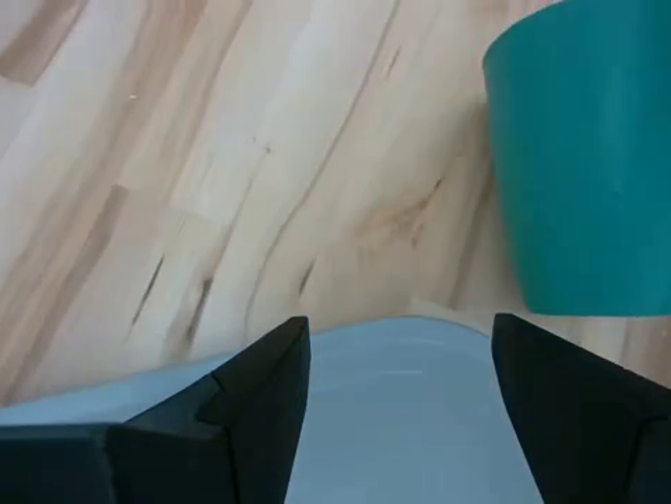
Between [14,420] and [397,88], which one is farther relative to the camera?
[397,88]

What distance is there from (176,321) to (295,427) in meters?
0.105

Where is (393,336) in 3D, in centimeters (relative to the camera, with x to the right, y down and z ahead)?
(2.1, 3.1, 16.3)

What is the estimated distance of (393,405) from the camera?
0.582 feet

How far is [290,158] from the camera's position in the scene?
0.197m

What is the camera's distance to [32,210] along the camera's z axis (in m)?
0.184

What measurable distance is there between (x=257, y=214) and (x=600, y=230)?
127 mm

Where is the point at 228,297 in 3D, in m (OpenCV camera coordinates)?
(-0.042, 0.018, 0.183)

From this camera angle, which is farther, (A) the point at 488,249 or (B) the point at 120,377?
(A) the point at 488,249

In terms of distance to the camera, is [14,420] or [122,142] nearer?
[14,420]

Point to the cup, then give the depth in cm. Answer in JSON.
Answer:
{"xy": [596, 160], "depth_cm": 13.1}

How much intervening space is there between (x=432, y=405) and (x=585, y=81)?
0.414 ft

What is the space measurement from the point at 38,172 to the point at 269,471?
6.71 inches

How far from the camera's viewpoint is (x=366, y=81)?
8.12 inches

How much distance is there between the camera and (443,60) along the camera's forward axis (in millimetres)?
212

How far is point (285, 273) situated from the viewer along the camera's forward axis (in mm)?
187

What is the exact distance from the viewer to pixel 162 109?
0.196 m

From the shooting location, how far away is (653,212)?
0.133 metres
